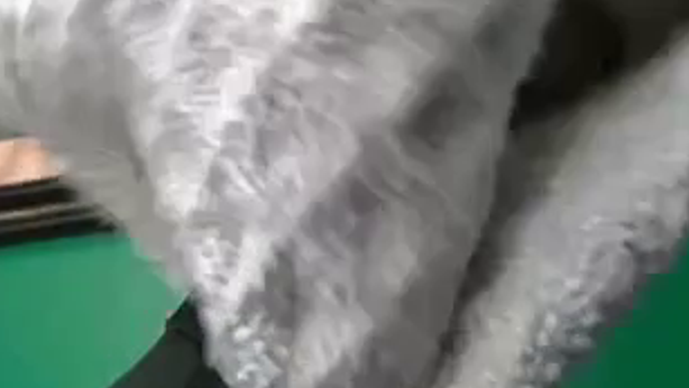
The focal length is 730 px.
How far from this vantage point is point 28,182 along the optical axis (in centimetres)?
65.6

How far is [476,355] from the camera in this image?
0.071 metres

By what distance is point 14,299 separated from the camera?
556 mm

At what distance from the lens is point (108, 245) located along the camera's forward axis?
60.1cm

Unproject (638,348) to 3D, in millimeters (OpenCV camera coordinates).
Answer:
(175, 93, 490)

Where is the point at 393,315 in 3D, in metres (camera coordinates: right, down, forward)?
(0.004, 0.011, 0.071)

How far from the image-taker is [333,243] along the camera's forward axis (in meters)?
0.071

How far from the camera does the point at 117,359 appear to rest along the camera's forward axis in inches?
19.68

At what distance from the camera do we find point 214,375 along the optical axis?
6.5 centimetres

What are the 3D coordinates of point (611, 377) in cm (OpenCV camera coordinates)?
(15.5, 10.8, 47.5)

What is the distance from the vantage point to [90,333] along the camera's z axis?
52.3 cm

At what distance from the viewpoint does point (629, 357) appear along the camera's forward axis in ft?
1.595
